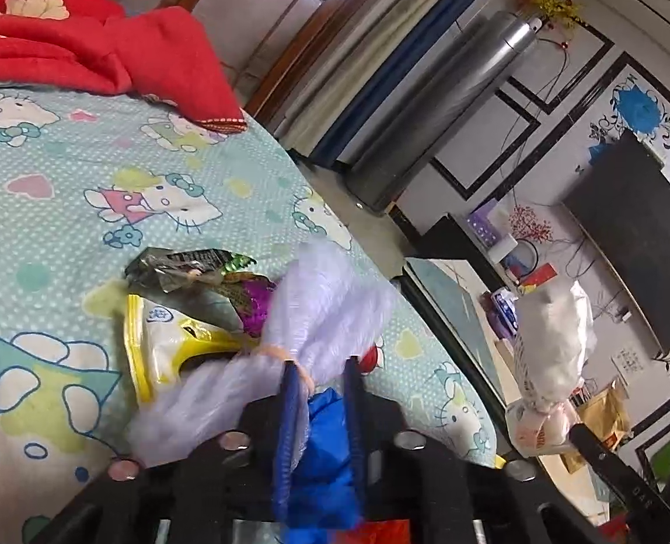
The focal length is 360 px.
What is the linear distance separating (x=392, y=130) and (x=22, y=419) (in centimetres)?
248.7

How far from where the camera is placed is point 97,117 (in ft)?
0.911

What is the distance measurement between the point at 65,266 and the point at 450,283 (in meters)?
1.097

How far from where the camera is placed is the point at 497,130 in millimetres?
2217

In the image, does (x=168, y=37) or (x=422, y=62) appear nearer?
(x=168, y=37)

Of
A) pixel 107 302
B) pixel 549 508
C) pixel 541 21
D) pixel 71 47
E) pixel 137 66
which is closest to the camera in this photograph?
pixel 549 508

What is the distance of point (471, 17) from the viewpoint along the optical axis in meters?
1.913

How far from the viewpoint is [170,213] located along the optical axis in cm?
25.7

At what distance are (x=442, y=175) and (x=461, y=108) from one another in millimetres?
539

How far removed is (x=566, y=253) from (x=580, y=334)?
226.3 centimetres

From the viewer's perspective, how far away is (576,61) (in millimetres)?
1815

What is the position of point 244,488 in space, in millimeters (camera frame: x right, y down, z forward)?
(-18, 44, 63)

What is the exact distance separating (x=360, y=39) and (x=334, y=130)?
60.3 centimetres

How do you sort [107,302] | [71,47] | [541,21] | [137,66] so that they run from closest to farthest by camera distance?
[107,302]
[71,47]
[137,66]
[541,21]

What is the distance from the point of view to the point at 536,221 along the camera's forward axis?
82.19 inches

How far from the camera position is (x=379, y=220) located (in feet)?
8.347

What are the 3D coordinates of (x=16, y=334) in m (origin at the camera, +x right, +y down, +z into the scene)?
(-0.154, 0.028, 0.120)

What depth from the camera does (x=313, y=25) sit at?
170.8cm

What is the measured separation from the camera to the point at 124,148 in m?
0.276

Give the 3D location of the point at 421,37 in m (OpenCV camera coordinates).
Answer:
(0.520, -1.378, 1.734)

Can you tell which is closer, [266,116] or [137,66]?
[137,66]

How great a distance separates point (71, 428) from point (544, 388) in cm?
25.6
